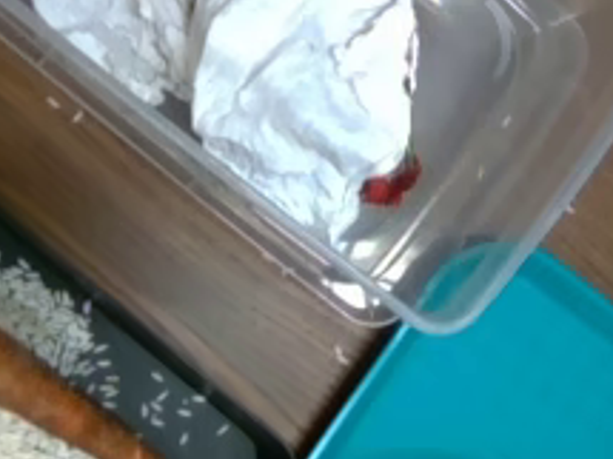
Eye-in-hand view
Depth estimate for the surface at (526, 280), please.
About 468 mm.
How far away from the viewer does the surface at (340, 235) sit?
I'd say 432 mm.
From the camera, how far is the surface at (437, 389)?
Maybe 458 mm.
What is the distance between the camera and the surface at (563, 300)?
The surface at (563, 300) sits about 472 mm away.
